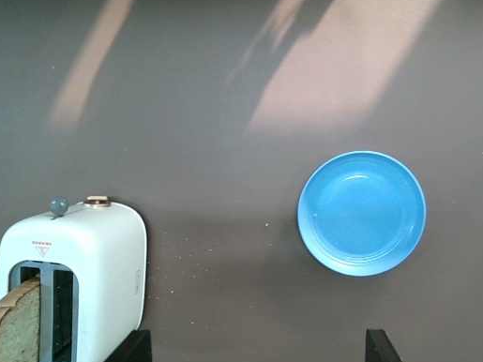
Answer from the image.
Operator: If this image were projected onto a see-through screen, is the bread slice at pixel [9, 327] on the left or right for viewers on the projector's side?
Robot: Left
Operator: Which direction of camera yaw, left or right, would bring the bread slice at pixel [9, 327] closer to the middle of the image?
Robot: Left
Operator: Sorting the image centre and the blue plate at pixel [361, 204] by x ascending, which comes first, the centre or the object?
Robot: The centre
